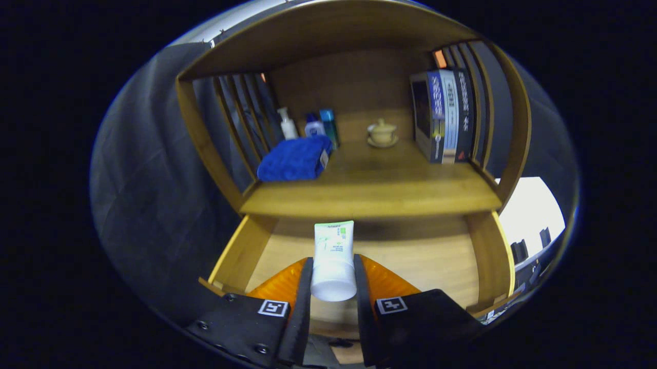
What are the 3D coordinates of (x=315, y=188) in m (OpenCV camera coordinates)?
(-0.037, -0.006, 0.368)

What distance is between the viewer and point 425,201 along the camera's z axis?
0.860 feet

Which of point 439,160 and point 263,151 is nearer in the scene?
point 439,160

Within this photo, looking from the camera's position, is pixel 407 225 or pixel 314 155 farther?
pixel 314 155

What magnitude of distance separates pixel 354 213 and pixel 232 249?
266mm

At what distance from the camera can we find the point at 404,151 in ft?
1.410

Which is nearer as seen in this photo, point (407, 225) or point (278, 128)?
point (407, 225)

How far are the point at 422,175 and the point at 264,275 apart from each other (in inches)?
17.27

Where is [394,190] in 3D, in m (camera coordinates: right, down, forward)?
(0.118, -0.001, 0.305)

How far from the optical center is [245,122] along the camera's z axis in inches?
14.39

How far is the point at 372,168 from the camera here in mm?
389

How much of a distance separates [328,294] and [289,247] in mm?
290

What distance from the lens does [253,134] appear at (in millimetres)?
403

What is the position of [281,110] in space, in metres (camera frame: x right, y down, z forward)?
(-0.168, -0.305, 0.479)

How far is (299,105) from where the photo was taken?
50.4 cm

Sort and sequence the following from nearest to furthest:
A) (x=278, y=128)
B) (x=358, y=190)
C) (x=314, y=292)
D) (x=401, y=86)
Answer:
(x=314, y=292)
(x=358, y=190)
(x=401, y=86)
(x=278, y=128)

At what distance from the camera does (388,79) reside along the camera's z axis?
0.381m

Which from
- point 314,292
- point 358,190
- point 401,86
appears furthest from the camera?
point 401,86

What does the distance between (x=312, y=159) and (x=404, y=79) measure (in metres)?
0.410

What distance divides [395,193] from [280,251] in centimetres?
30.0

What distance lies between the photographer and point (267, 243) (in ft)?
1.289

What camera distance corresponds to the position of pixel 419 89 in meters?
0.294

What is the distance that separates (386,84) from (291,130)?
0.363 m
